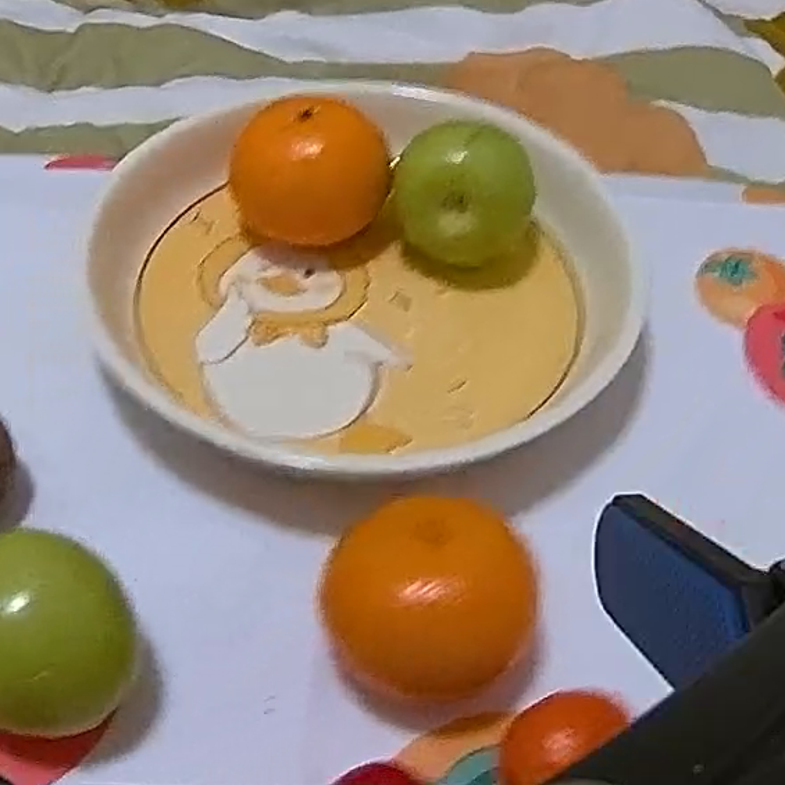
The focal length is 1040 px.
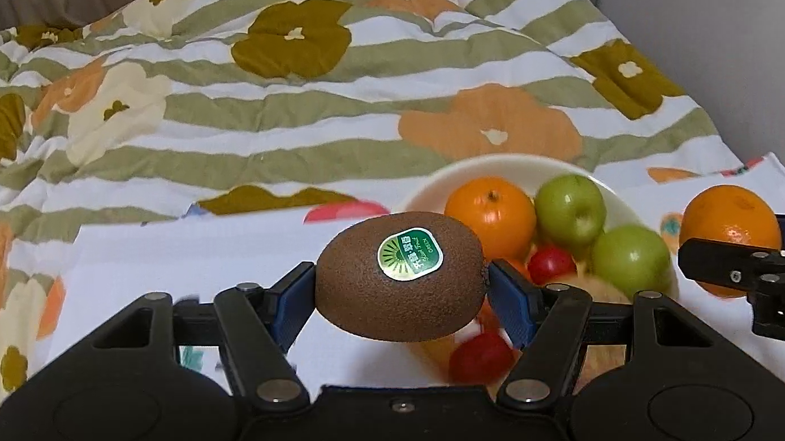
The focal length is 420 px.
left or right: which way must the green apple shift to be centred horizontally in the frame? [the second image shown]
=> left
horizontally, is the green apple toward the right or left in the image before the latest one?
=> left
